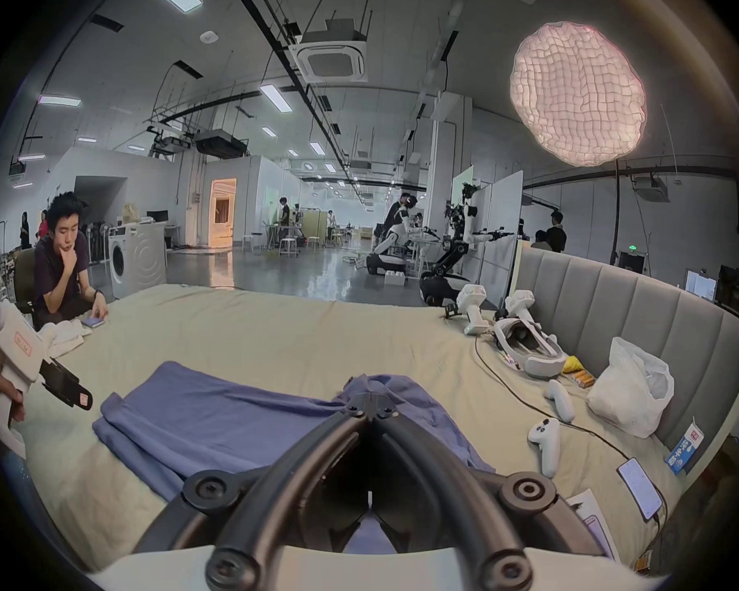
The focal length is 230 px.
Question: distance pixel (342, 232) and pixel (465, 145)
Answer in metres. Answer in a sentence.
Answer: A string stretched from pixel (342, 232) to pixel (465, 145) would measure 4.26 m.

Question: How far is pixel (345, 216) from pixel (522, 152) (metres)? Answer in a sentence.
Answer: The distance separating pixel (345, 216) and pixel (522, 152) is roughly 6.16 m.

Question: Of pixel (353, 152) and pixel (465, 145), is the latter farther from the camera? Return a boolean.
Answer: false

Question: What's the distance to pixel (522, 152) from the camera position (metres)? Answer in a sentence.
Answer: From the lens, pixel (522, 152) is about 5.32 m away.

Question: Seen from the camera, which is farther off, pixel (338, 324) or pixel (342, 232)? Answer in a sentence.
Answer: Of pixel (338, 324) and pixel (342, 232), the one farther from the camera is pixel (342, 232).

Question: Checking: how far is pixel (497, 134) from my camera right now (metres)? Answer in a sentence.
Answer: Pixel (497, 134) has a depth from the camera of 5.09 m.

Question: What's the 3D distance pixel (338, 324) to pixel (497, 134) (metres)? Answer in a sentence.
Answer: The direct distance between pixel (338, 324) and pixel (497, 134) works out to 7.63 m.

